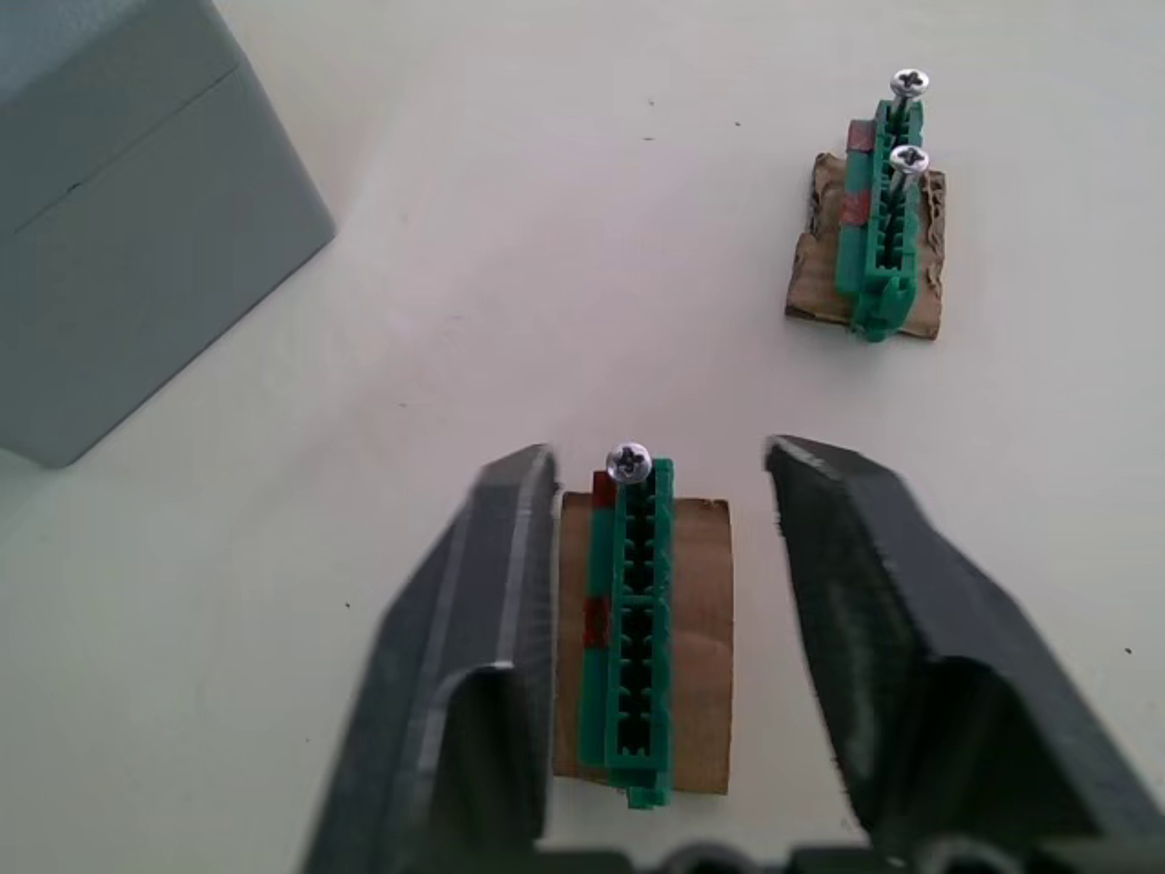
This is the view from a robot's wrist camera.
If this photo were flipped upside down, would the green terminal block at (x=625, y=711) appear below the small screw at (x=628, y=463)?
No

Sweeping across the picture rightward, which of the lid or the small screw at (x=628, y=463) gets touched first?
The lid

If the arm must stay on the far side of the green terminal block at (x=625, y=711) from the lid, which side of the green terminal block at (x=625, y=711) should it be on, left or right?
Right

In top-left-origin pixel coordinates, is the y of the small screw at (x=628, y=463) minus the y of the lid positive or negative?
Positive

